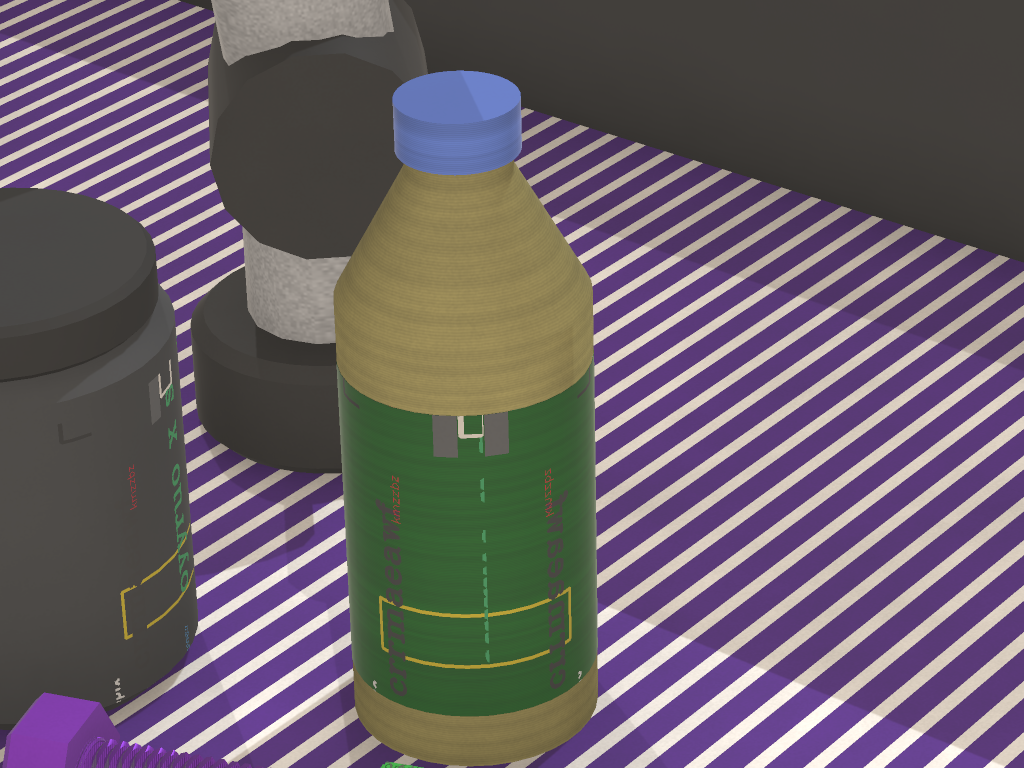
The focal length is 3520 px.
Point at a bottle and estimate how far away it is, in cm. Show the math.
Position in the image: (468, 444)
Opposite edges: (340, 421), (594, 415)
Size in pixels = sqrt((594 - 340)^2 + (421 - 415)^2) = 254 px
Physical size ≈ 6.1 cm
Distance from the camera = focal length * physical size / size in pixels = 3520 * 6.1 / 254 = 84.5 cm
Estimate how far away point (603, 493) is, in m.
0.990
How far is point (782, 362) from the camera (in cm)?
105.5
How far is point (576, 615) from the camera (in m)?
0.871
